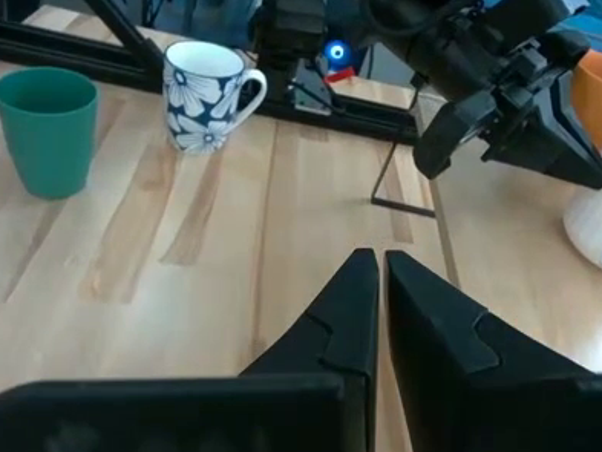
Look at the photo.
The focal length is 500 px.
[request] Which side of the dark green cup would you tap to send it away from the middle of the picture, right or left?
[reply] Right.
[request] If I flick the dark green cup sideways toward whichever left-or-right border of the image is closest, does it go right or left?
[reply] Left.
